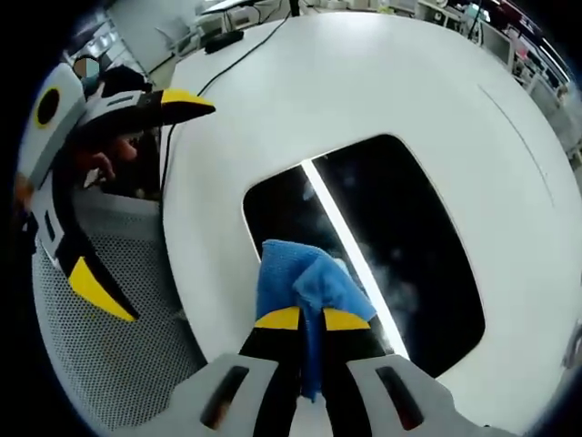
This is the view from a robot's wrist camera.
[INFO] nearer to lens (the surface at column 462, row 214 / the surface at column 248, row 66): surface at column 462, row 214
[INFO] the surface at column 321, row 202 observed depth (m): 0.15
[INFO] closer to camera (the surface at column 439, row 185 vs the surface at column 345, row 324): surface at column 345, row 324
[INFO] distance camera to the surface at column 427, row 112 (m): 0.18
